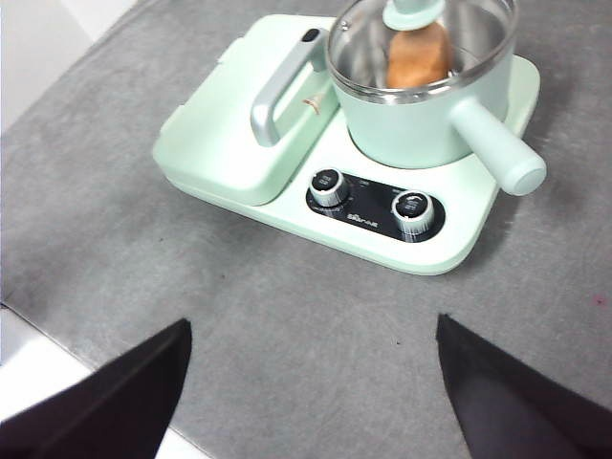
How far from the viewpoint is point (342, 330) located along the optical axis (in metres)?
0.396

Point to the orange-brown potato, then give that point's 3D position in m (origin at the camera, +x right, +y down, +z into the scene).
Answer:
(418, 56), at (0.086, -0.142, 0.358)

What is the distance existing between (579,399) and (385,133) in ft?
1.030

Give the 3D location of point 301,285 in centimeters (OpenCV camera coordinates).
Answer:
(-1.2, 5.8, 43.3)

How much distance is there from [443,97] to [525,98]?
12.9 cm

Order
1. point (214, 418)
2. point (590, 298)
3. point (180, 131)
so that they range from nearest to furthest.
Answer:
point (590, 298) < point (214, 418) < point (180, 131)

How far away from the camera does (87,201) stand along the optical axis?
0.603 meters

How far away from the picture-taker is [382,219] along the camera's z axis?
0.381m

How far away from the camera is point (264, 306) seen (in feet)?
1.420

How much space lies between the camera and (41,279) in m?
0.545

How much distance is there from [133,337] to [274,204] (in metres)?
0.208

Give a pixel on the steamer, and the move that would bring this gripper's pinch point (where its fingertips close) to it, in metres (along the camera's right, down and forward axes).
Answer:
[421, 125], offset (0.086, -0.113, 0.228)

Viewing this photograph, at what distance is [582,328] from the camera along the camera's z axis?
339 mm

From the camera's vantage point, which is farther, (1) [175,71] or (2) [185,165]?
(1) [175,71]

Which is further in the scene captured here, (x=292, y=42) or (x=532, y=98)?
(x=292, y=42)

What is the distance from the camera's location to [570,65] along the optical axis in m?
0.484

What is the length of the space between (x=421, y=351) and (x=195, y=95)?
0.385 metres

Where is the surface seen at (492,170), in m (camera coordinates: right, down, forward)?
(0.128, -0.041, 0.310)

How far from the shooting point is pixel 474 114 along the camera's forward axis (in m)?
0.331
